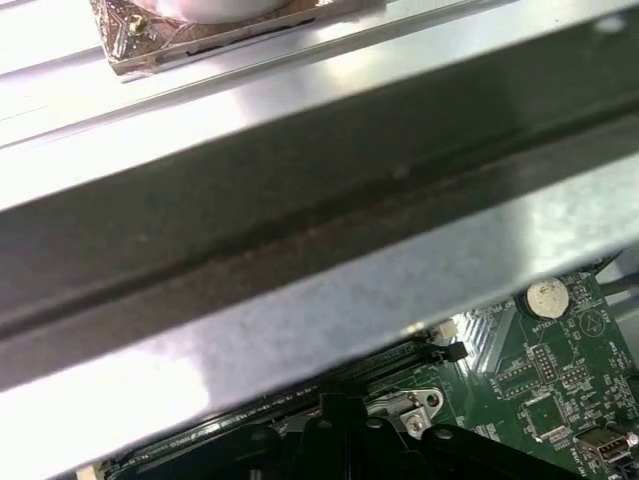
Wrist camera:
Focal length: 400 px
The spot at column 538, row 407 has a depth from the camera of 17.8 cm.
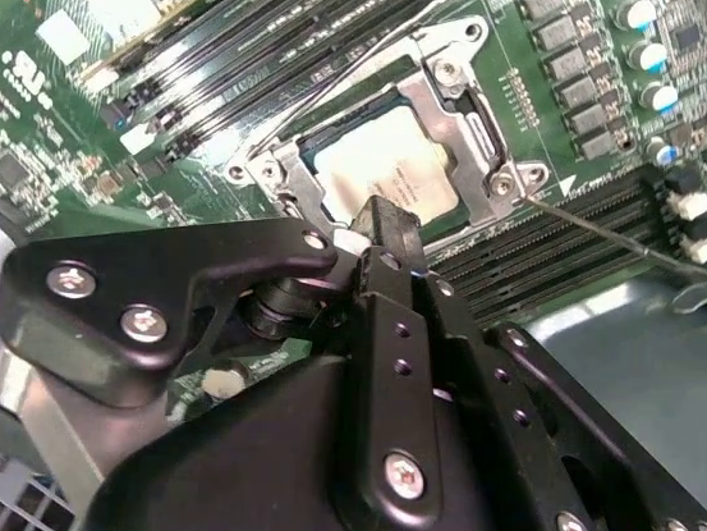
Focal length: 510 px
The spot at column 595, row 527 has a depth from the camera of 7.0 cm.
